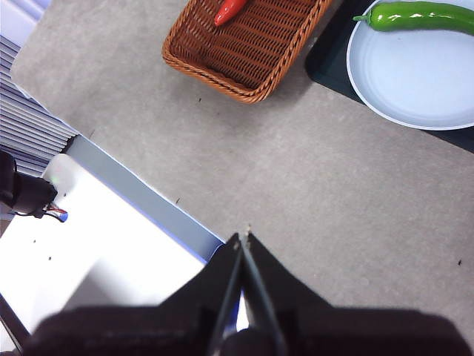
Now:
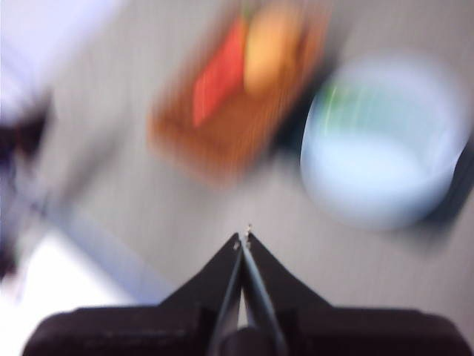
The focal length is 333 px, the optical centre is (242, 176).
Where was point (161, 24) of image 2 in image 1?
out of view
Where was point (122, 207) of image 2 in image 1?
[146, 142]
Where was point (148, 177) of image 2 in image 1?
[169, 108]
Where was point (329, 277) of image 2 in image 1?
[370, 212]
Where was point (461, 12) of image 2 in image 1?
out of view
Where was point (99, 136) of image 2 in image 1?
[114, 63]
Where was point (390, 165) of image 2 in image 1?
[451, 78]
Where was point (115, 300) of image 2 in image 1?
[149, 236]
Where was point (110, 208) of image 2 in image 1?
[134, 144]
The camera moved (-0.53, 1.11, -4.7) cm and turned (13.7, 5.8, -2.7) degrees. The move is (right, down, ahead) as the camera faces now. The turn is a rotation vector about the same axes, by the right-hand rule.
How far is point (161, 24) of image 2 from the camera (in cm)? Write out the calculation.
Same point in image 1: out of view, so can't triangulate
Depth by eye ≈ 74.4 cm
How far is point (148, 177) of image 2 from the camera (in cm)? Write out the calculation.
Same point in image 1: (169, 108)
Lens distortion: small
Without the rotation = (169, 108) rotated by (-13.7, -5.8, 2.7) degrees = (136, 184)
Disparity in x = 136 - 148 = -12 px
Pixels from centre = 136 - 242 = -106 px
Depth = (focal length * move right - pixels from centre * move ahead) / disparity = (333 * (-0.53) - (-106) * (-4.7)) / (-12) = (-176.49 - 498.2) / (-12) = -674.69 / (-12) = 56.2 cm
